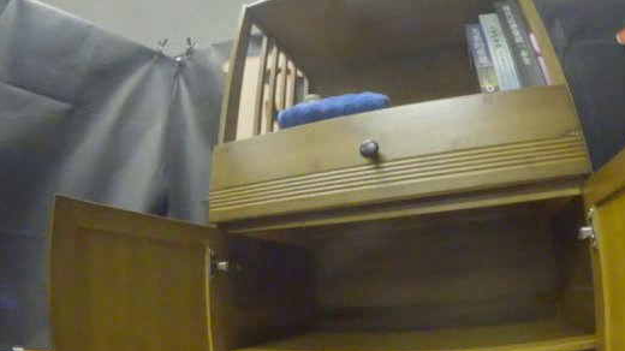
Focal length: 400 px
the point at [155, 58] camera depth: 1158 millimetres
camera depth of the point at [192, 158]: 1061 millimetres
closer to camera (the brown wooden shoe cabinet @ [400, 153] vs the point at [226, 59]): the brown wooden shoe cabinet @ [400, 153]
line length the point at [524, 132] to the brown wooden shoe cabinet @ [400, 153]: 165 millimetres
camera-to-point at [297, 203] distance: 530 millimetres
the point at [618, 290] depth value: 286 millimetres
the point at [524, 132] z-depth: 430 millimetres
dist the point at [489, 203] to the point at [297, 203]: 256 millimetres
